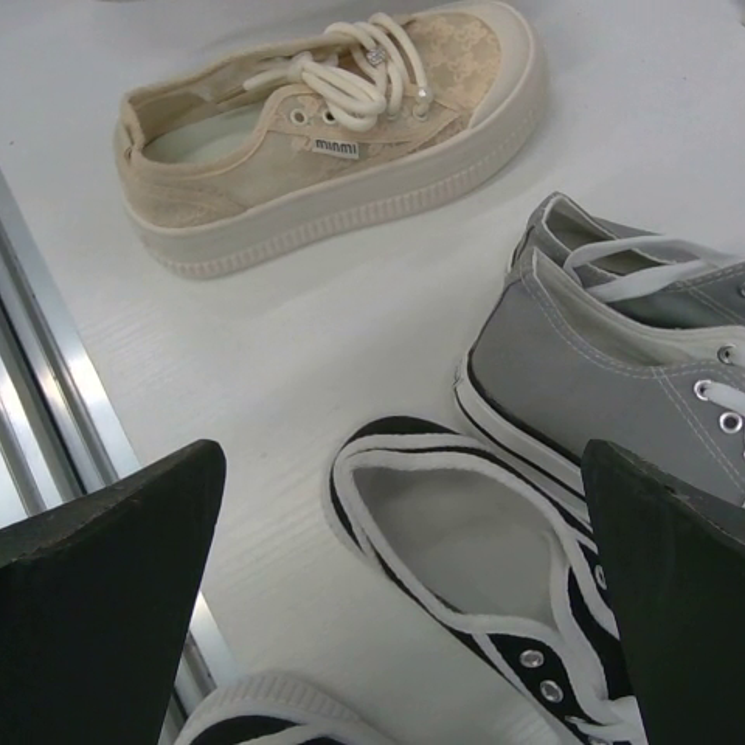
(1) As a shutter curtain closes across the frame starting from the right, which is hidden last, the beige shoe at 297,143 or the grey shoe at 714,402?
Solution: The beige shoe.
(2) Splitting the picture with one vertical line so the black-and-white sneaker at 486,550 and the beige shoe at 297,143 land on different sides, which side gets the beige shoe at 297,143: right or left?
Solution: Left.
(3) Suppose the black-and-white sneaker is dragged straight away from the grey shoe at 714,402. Which way does it move in the camera's view, left or right?
Solution: Left.
(4) If you swept your eyes up from the bottom edge of the picture, which of the black-and-white sneaker or the beige shoe at 297,143 would you come to first?
Solution: The black-and-white sneaker.
